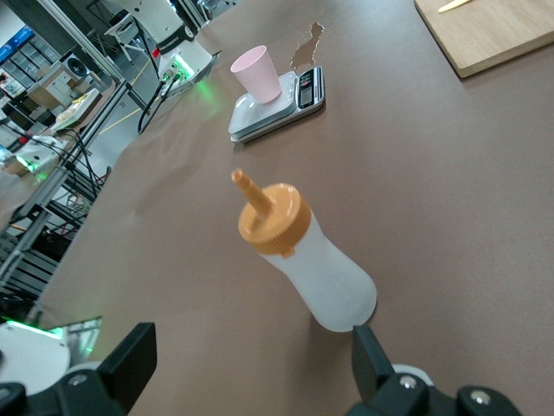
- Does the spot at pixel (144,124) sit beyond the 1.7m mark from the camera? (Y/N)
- N
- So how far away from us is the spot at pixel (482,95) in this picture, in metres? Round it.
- approx. 0.43m
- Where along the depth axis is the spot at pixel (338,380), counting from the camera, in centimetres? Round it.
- approx. 30cm
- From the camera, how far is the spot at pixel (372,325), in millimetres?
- approx. 317mm
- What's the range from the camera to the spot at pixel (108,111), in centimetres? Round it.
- approx. 183cm
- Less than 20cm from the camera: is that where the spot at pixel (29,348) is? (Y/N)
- N
